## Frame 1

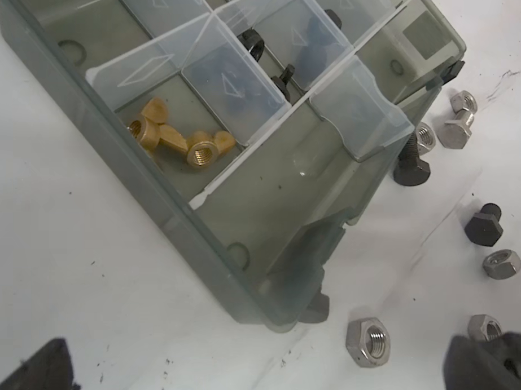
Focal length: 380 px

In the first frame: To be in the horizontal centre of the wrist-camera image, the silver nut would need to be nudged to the left.
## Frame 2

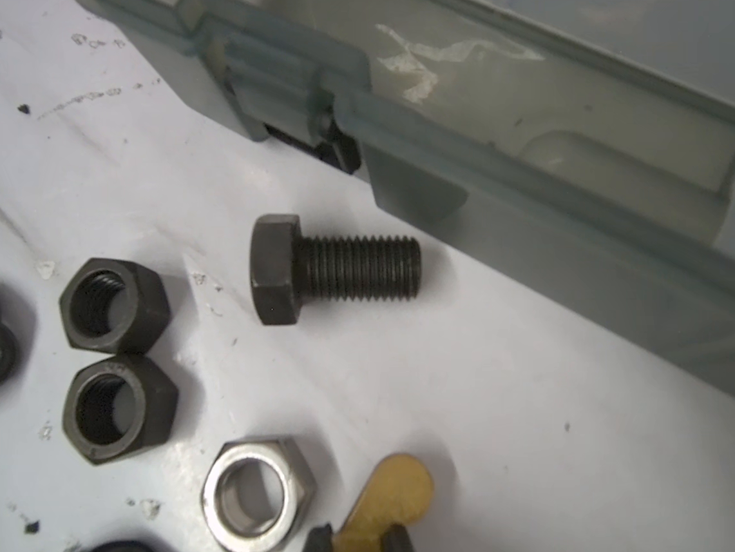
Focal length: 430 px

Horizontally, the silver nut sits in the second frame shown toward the left.
